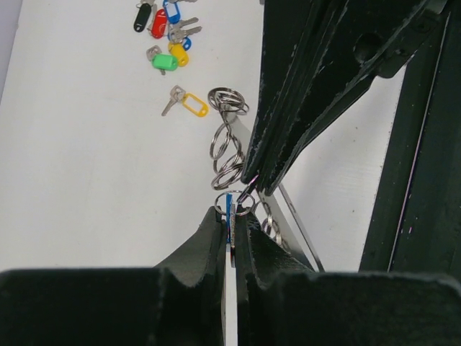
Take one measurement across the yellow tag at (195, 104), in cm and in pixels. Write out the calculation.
Physical size ~ 4.7 cm
Edges: (184, 96), (207, 114)
Size in the image = sqrt((207 - 184)**2 + (114 - 96)**2) = 29 px
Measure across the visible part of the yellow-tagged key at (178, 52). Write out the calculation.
Physical size ~ 4.0 cm
Edges: (172, 43), (186, 63)
Size in the image = sqrt((186 - 172)**2 + (63 - 43)**2) = 24 px
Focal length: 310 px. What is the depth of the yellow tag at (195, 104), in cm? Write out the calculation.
Depth = focal length * physical size / size in the image = 310 * 4.7 / 29 = 50.2 cm
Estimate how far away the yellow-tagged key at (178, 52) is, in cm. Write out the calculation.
Depth = focal length * physical size / size in the image = 310 * 4.0 / 24 = 51.7 cm
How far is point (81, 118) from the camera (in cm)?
54.8
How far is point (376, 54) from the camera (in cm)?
9.9
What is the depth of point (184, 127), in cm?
48.7
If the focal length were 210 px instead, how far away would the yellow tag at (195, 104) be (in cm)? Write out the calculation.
Depth = focal length * physical size / size in the image = 210 * 4.7 / 29 = 34.0 cm
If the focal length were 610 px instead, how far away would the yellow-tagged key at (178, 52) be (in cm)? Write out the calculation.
Depth = focal length * physical size / size in the image = 610 * 4.0 / 24 = 101.7 cm
